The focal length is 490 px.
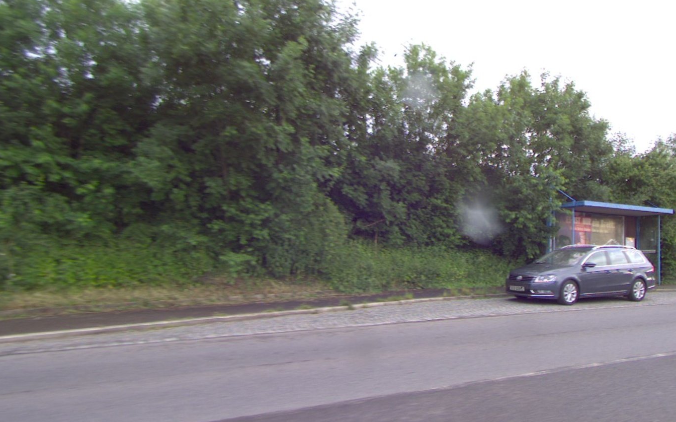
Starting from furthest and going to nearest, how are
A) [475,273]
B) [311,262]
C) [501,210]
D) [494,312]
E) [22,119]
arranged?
[501,210]
[475,273]
[311,262]
[22,119]
[494,312]

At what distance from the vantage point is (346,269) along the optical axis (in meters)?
13.9

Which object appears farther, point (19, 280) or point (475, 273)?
point (475, 273)

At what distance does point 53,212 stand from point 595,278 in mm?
12989

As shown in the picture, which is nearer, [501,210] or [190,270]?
[190,270]

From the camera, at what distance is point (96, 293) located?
10147mm

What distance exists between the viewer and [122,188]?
1219cm

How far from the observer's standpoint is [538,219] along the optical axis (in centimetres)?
1729

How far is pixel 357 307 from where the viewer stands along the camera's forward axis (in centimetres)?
1017

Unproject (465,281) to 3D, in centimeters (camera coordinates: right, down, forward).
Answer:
(357, 189, 1337)

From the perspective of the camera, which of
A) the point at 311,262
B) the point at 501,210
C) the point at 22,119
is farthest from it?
the point at 501,210

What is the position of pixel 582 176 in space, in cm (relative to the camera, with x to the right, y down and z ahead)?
(977, -132, 1897)

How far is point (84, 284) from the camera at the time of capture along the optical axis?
10.4m

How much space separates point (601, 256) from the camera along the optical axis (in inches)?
499

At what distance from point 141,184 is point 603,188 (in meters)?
15.7

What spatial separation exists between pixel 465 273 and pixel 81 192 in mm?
11166

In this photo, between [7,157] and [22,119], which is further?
[22,119]

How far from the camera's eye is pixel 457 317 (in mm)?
8564

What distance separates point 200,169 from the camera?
12554mm

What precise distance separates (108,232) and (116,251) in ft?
1.83

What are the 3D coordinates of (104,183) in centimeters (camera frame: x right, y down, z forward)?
(-503, -54, 1110)

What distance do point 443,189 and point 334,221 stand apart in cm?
513

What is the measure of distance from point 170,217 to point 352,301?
5020mm
